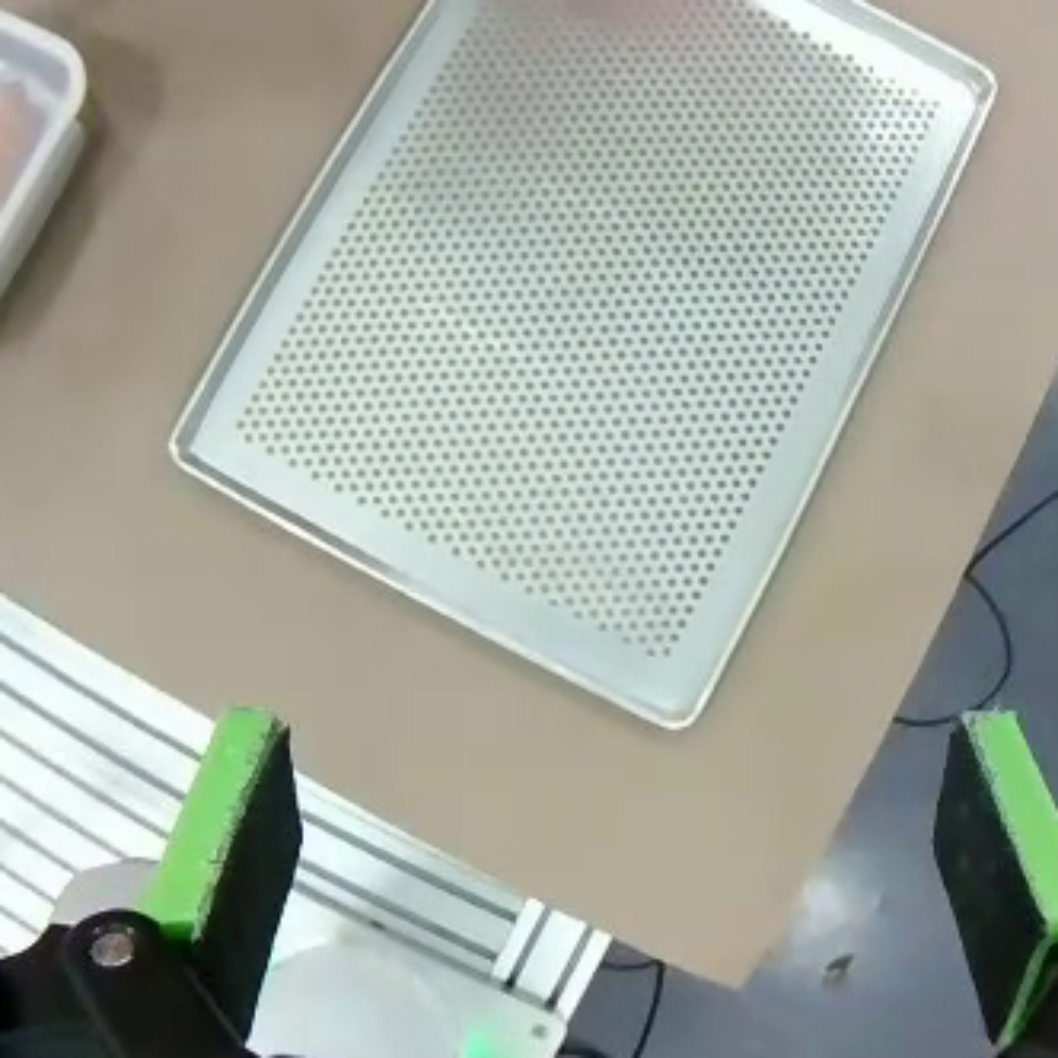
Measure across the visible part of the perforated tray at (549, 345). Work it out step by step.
Physical span ≈ 31.0 cm
Edges: (335, 150), (848, 407)
Apparent span = sqrt((848 - 335)^2 + (407 - 150)^2) = 574 px
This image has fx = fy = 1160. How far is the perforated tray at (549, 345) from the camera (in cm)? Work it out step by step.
Depth = focal length * physical span / apparent span = 1160 * 31.0 / 574 = 62.6 cm
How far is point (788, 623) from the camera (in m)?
0.588
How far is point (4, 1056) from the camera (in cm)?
7.6
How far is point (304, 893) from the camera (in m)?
0.682
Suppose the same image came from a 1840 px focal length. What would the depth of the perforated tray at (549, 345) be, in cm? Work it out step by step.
Depth = focal length * physical span / apparent span = 1840 * 31.0 / 574 = 99.4 cm
